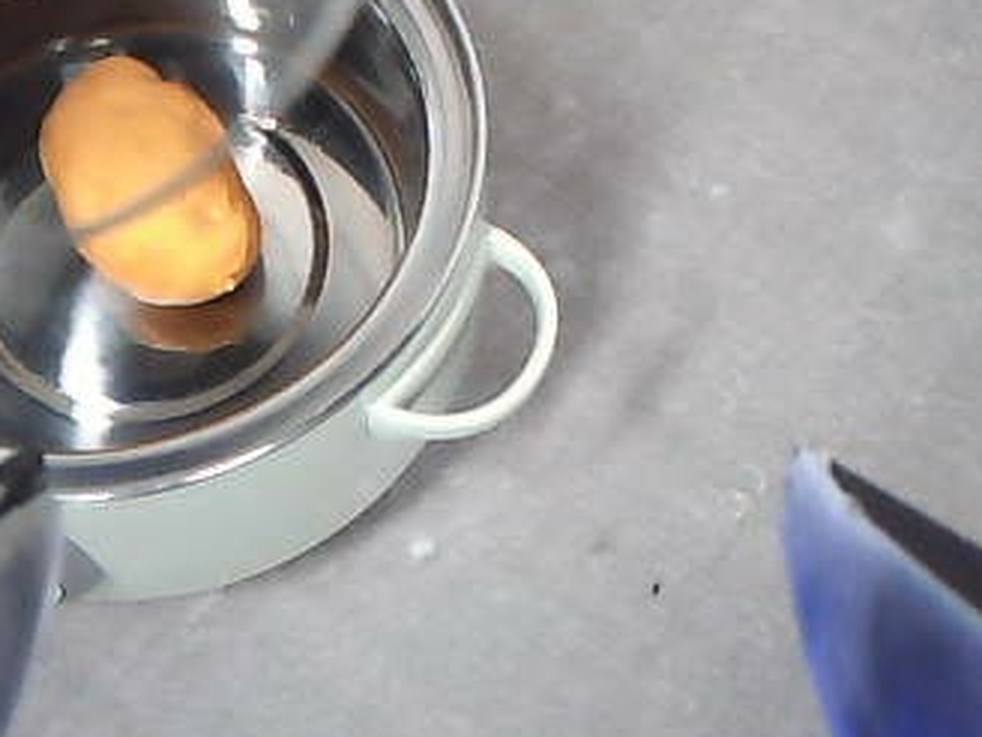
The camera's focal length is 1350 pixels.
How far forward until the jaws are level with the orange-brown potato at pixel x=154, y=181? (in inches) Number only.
11.8
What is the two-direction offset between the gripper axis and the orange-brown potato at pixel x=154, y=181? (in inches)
left: 3.4 and down: 2.9
